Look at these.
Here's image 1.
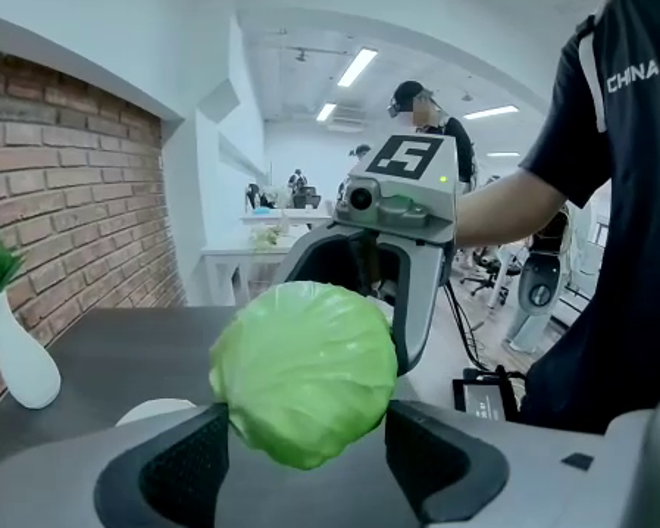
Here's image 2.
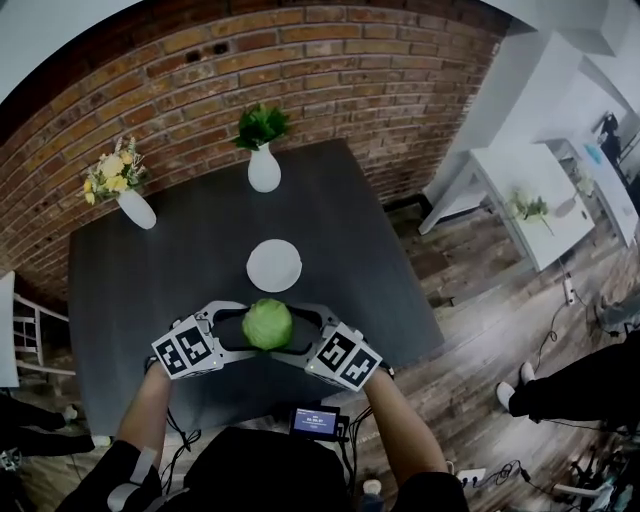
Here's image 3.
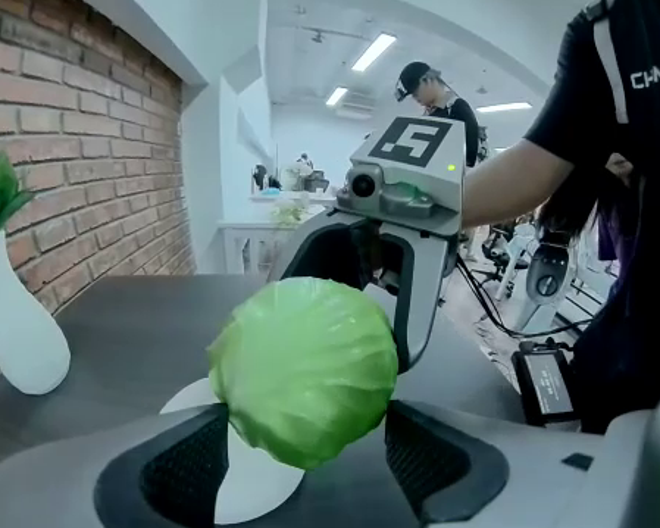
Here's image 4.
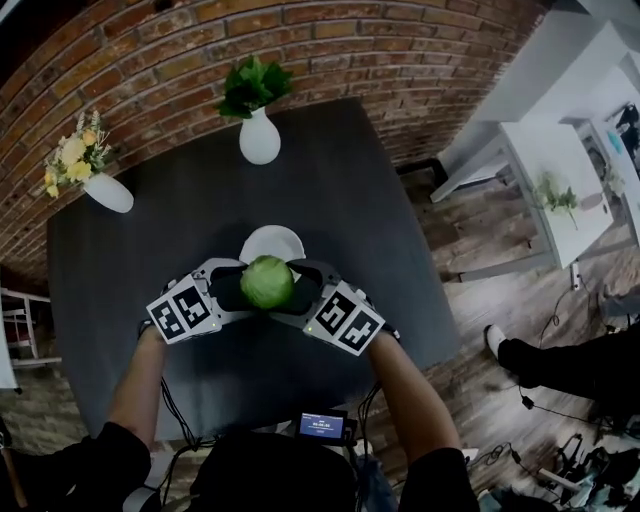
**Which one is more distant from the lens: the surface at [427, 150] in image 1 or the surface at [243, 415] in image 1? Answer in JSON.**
{"estimate": "surface at [427, 150] in image 1"}

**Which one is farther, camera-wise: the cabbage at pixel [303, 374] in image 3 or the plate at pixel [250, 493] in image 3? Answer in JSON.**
{"estimate": "plate"}

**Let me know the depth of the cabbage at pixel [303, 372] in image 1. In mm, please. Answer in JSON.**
{"estimate_mm": 68}

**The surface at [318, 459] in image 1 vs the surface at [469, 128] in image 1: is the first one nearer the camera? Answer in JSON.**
{"estimate": true}

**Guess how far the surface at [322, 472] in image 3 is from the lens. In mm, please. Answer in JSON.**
{"estimate_mm": 145}

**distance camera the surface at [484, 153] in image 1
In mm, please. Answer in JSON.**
{"estimate_mm": 4238}

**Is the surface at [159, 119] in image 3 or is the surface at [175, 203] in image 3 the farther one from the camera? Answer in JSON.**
{"estimate": "surface at [175, 203] in image 3"}

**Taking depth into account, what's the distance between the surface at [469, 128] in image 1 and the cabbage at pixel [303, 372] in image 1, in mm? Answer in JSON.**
{"estimate_mm": 5821}

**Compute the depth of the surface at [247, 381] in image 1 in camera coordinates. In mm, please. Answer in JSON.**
{"estimate_mm": 68}

